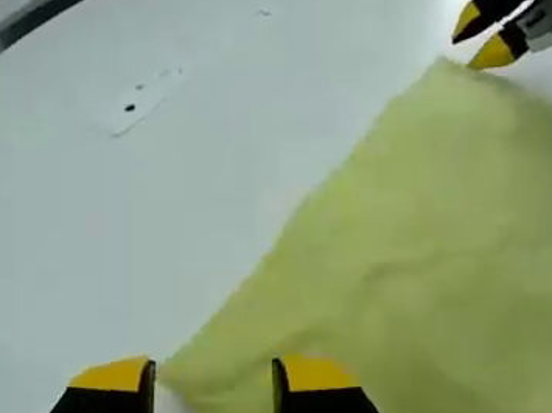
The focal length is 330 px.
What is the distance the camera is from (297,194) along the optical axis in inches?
7.82

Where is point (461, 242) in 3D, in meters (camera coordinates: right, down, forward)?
(0.108, 0.020, 0.169)

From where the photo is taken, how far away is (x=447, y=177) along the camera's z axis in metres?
0.196

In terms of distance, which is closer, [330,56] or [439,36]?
[330,56]

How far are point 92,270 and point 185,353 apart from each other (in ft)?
0.264

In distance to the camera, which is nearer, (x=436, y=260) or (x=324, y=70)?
(x=436, y=260)

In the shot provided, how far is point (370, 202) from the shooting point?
0.188 meters

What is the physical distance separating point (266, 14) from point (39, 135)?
0.311 metres

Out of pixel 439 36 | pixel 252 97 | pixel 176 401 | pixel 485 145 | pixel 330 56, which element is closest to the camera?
pixel 176 401

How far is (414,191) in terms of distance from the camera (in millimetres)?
191

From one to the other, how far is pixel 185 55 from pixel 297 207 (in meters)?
0.237

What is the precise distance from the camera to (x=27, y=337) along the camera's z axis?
5.73 inches

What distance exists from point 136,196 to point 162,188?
0.063 feet

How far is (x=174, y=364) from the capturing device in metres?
0.140

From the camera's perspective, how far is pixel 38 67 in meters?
0.379

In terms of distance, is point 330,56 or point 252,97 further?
point 330,56

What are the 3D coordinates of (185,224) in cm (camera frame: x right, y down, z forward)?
(-5.3, 1.1, 19.1)

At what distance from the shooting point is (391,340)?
140 mm

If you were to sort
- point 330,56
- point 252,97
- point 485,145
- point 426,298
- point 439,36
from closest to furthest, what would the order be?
point 426,298 → point 485,145 → point 252,97 → point 330,56 → point 439,36

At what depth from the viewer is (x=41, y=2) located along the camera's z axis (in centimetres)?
118.2

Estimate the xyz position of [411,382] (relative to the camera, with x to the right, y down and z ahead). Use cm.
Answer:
(6.6, 7.9, 12.7)

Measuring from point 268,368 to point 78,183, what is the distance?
0.191 metres
